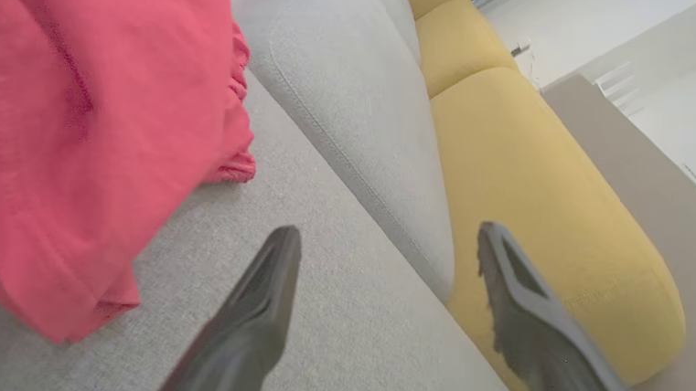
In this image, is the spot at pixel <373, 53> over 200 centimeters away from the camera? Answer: no
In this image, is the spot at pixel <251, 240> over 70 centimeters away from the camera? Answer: no
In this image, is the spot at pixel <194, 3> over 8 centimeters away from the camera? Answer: yes
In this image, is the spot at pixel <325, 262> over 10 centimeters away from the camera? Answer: yes
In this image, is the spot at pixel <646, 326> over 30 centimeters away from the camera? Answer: yes
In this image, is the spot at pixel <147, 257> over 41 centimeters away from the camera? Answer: no
